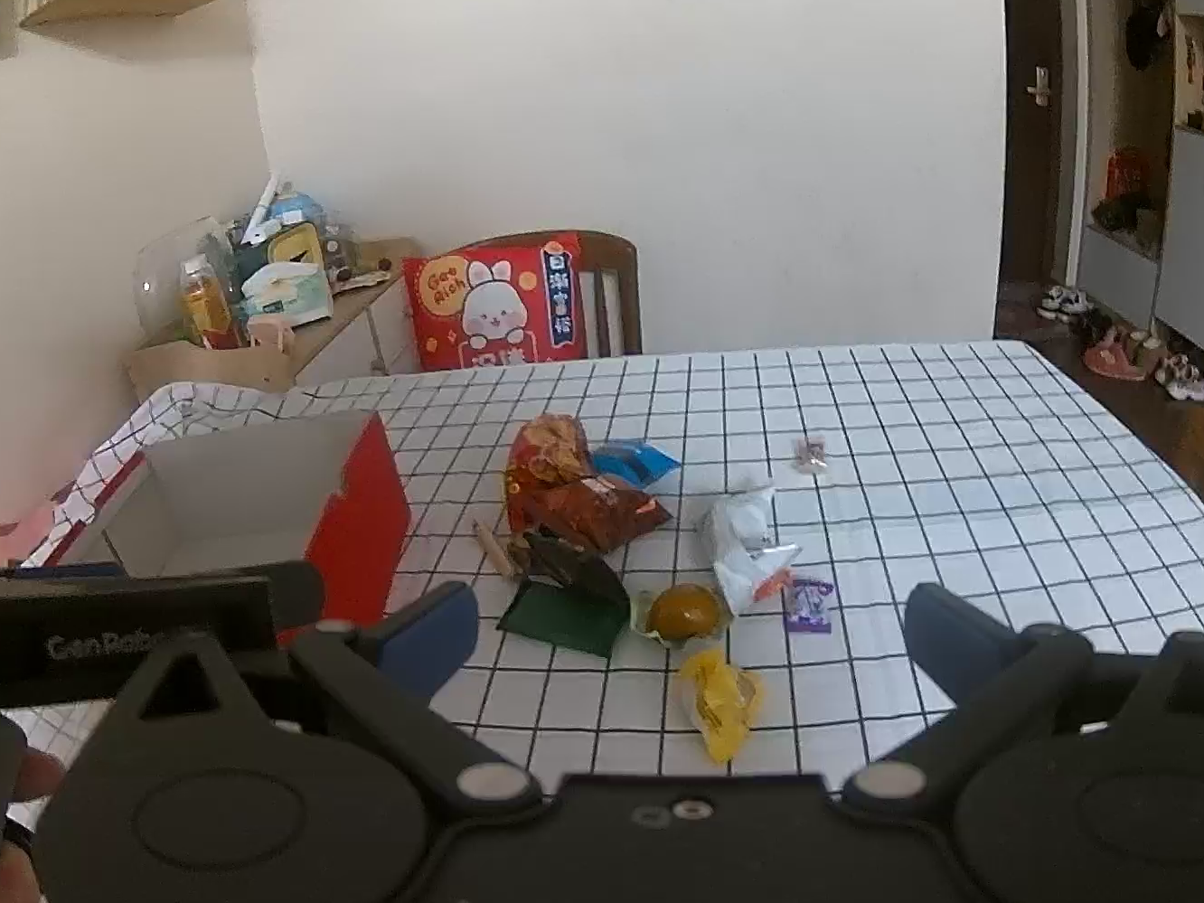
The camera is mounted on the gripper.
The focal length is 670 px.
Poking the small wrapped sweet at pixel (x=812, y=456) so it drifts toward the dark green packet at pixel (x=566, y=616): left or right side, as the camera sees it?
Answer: right
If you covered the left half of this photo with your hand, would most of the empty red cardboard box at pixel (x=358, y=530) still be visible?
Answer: no
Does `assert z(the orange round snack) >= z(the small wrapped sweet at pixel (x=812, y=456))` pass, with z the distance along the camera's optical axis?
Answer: no
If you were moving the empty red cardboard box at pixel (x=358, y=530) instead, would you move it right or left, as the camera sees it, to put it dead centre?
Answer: right
